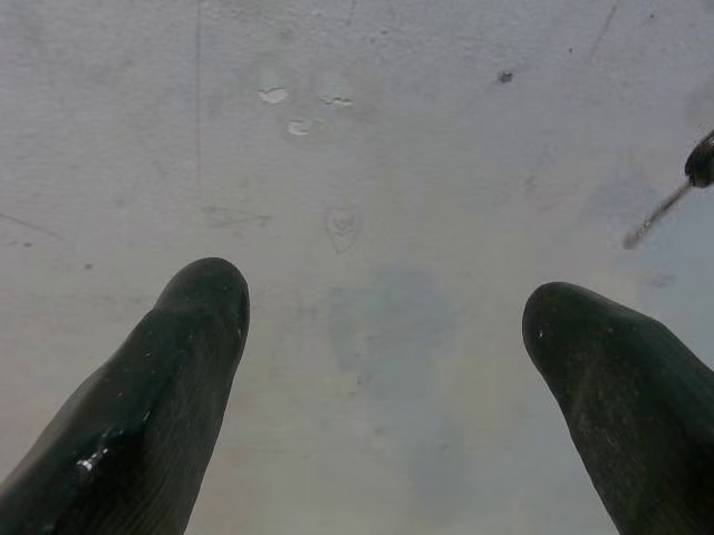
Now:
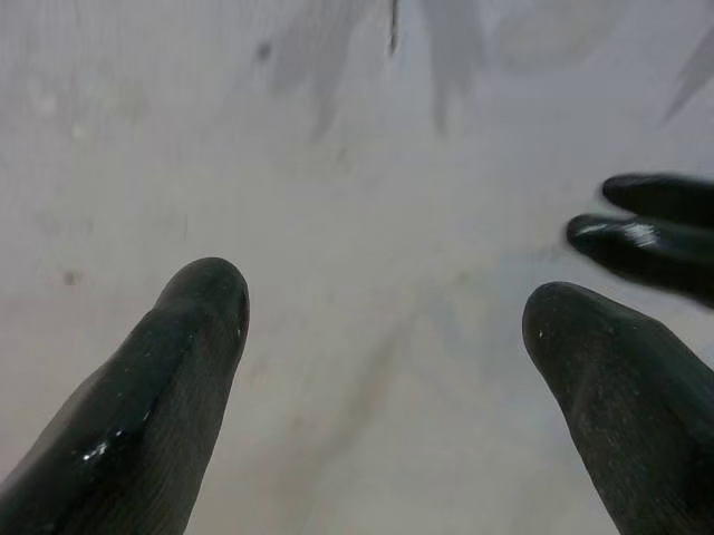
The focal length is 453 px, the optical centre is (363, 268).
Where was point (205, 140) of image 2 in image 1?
[436, 153]
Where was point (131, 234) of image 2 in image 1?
[319, 235]
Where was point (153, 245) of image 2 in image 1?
[336, 248]
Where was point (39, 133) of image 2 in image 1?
[277, 124]
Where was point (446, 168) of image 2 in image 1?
[620, 202]
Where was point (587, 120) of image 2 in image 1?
out of view
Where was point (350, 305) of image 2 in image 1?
[491, 318]
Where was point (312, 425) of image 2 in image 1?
[406, 434]
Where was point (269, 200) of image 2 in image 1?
[466, 214]
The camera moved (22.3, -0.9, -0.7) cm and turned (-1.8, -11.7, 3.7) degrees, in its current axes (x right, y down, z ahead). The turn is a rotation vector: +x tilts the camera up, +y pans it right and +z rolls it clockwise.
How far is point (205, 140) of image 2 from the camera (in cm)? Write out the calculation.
In image 1: (436, 153)
Lens distortion: small
Without the rotation = (436, 153) rotated by (1.8, 11.7, -3.7) degrees = (528, 123)
Shift in x = 528 - 205 = 323 px
Pixels from centre = 528 - 363 = 165 px
Depth = (focal length × move right - pixels from centre × move ahead) / shift = (453 × 22.3 - 165 × (-0.7)) / 323 = (10101.9 - (-115.5)) / 323 = 10217.4 / 323 = 31.6 cm
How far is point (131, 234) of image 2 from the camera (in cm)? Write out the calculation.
In image 1: (319, 235)
Lens distortion: small
Without the rotation = (319, 235) rotated by (1.8, 11.7, -3.7) degrees = (409, 221)
Shift in x = 409 - 131 = 278 px
Pixels from centre = 409 - 363 = 46 px
Depth = (focal length × move right - pixels from centre × move ahead) / shift = (453 × 22.3 - 46 × (-0.7)) / 278 = (10101.9 - (-32.2)) / 278 = 10134.1 / 278 = 36.5 cm
